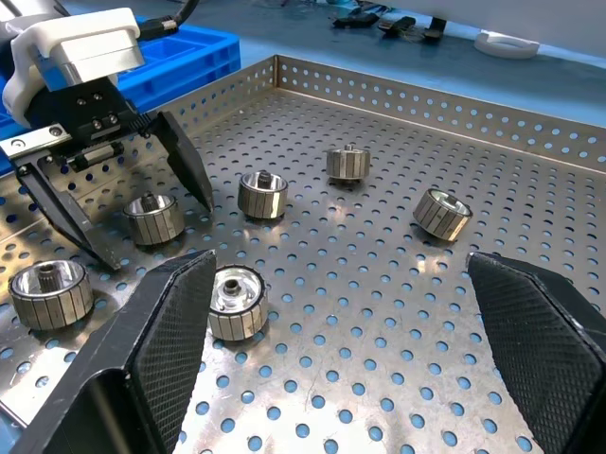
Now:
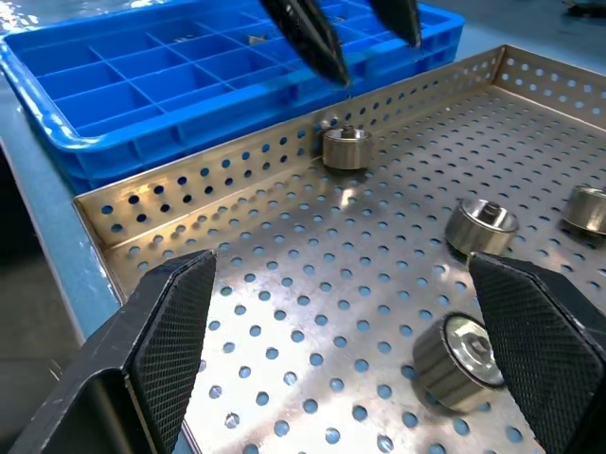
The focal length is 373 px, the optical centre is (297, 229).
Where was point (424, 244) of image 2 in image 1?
[225, 218]
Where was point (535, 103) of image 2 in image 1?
[311, 97]
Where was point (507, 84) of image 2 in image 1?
[288, 85]
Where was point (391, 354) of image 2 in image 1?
hidden
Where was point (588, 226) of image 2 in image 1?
[340, 175]
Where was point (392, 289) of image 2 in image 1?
hidden
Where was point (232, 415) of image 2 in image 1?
hidden
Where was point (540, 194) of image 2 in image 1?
[313, 162]
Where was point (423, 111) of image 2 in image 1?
[221, 116]
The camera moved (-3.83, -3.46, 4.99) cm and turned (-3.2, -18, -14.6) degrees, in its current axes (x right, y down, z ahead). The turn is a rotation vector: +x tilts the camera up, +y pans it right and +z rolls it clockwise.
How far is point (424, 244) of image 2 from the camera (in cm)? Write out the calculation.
Same point in image 1: (225, 218)
Lens distortion: small
Without the rotation = (225, 218) rotated by (3.2, 18, 14.6) degrees = (350, 195)
Disparity in x = 350 - 424 = -74 px
Pixels from centre = 350 - 297 = 53 px
Depth = (focal length * move right - pixels from centre * move ahead) / disparity = (373 * (-3.83) - 53 * 4.99) / (-74) = (-1428.59 - 264.47) / (-74) = -1693.06 / (-74) = 22.9 cm
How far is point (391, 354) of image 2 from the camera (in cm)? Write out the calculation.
Same point in image 1: hidden, so can't triangulate
Estimated depth ≈ 17.5 cm
